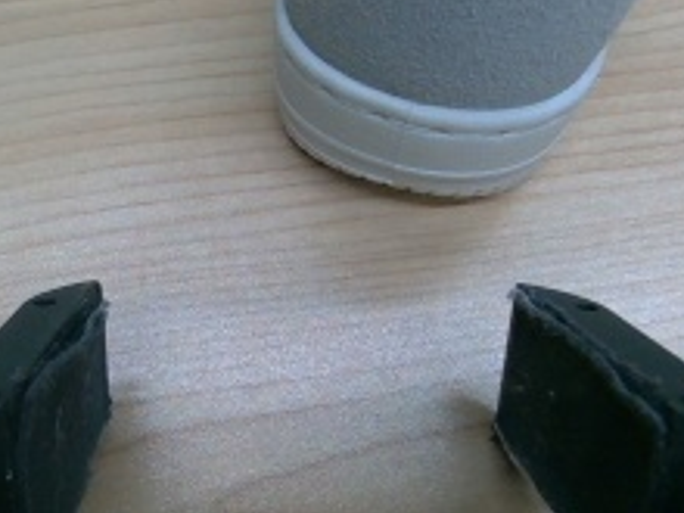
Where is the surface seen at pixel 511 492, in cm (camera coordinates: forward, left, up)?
(10.5, -2.5, -3.6)

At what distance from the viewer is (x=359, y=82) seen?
0.368 ft

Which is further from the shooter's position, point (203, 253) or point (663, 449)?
point (203, 253)

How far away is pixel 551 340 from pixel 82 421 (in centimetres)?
5.7

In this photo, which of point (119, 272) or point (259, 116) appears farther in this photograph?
point (259, 116)

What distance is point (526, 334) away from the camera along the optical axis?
0.089 meters

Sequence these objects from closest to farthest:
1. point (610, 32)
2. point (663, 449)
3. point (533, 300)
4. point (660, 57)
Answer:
1. point (663, 449)
2. point (533, 300)
3. point (610, 32)
4. point (660, 57)

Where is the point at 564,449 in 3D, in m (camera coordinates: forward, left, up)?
(0.081, -0.025, -0.022)

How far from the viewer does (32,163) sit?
0.127m

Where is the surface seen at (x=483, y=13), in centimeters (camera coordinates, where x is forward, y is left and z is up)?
(9.9, -1.9, 3.3)

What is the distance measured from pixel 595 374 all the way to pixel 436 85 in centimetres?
5.2

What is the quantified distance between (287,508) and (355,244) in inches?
1.94

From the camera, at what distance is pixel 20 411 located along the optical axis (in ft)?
0.199

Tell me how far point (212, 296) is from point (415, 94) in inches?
1.85

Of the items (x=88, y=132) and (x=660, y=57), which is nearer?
(x=88, y=132)

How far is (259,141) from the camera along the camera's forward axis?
13.7cm

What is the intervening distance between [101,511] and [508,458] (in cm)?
6.3

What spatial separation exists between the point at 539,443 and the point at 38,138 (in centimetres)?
10.7

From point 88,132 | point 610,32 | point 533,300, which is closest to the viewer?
point 533,300

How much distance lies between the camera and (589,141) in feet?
0.482

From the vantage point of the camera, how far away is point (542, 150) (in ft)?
0.414

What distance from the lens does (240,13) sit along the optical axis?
157 mm

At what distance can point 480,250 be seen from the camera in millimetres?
129
